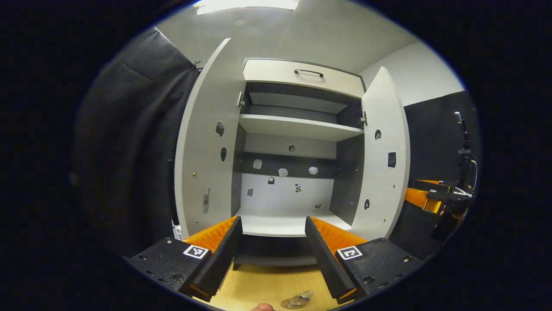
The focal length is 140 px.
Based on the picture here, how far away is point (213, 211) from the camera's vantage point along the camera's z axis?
0.867ft

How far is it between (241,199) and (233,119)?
470 mm

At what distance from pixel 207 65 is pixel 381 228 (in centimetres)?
58.4

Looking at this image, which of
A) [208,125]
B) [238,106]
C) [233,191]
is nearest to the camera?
[208,125]

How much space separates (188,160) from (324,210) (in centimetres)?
69.9

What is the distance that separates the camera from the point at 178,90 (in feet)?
1.807

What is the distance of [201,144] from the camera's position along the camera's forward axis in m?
0.206

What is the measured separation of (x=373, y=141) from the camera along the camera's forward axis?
0.371 meters

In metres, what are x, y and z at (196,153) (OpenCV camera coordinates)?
(-0.124, -0.006, 0.193)

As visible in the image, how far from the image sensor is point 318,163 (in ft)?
2.232

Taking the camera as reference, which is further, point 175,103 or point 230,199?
point 175,103

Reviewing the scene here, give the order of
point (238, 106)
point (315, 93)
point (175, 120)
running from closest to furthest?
point (238, 106) → point (315, 93) → point (175, 120)

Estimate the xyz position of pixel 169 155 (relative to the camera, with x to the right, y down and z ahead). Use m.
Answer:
(-0.544, -0.009, 0.558)

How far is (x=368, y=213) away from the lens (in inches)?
12.85

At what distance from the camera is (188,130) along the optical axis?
16.2cm

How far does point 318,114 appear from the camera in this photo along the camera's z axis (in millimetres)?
663

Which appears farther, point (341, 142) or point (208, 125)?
point (341, 142)

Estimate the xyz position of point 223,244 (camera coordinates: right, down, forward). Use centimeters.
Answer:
(-4.1, 7.8, 8.3)

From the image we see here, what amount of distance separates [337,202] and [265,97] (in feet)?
2.122

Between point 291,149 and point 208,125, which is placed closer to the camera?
point 208,125

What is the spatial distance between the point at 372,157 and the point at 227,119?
0.456 metres

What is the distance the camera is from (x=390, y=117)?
28.7cm

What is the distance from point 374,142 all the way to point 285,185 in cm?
46.1
